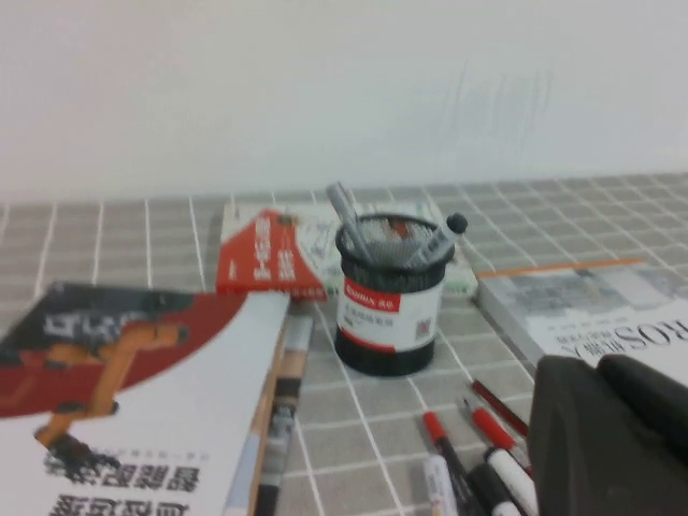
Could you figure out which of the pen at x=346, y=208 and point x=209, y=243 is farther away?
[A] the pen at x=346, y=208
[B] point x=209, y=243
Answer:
[B] point x=209, y=243
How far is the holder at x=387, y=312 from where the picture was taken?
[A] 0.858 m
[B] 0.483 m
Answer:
[B] 0.483 m
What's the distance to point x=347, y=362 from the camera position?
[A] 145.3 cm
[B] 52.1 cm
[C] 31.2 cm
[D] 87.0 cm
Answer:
[B] 52.1 cm
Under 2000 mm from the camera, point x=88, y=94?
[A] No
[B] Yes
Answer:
[B] Yes
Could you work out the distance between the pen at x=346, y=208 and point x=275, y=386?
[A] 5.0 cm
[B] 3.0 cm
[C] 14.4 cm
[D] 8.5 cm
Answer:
[C] 14.4 cm
